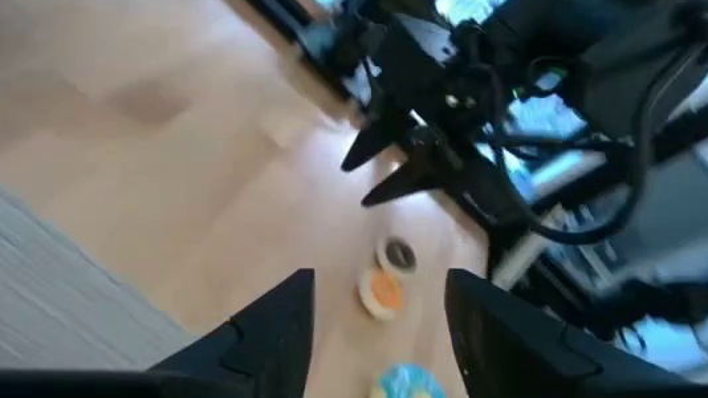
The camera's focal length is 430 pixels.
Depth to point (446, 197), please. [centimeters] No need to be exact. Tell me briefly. The camera is separated from point (446, 197) by 67 cm.
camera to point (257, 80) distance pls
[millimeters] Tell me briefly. The depth of point (257, 80) is 512 mm.
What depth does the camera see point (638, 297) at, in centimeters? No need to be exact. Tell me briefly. The z-distance from the camera to point (638, 297) is 71 cm.
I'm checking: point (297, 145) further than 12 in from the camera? Yes
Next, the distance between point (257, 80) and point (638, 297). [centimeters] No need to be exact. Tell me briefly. From point (257, 80) to point (638, 297) it is 68 cm.
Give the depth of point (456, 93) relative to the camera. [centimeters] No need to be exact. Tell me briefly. From the lens, point (456, 93) is about 27 cm away.
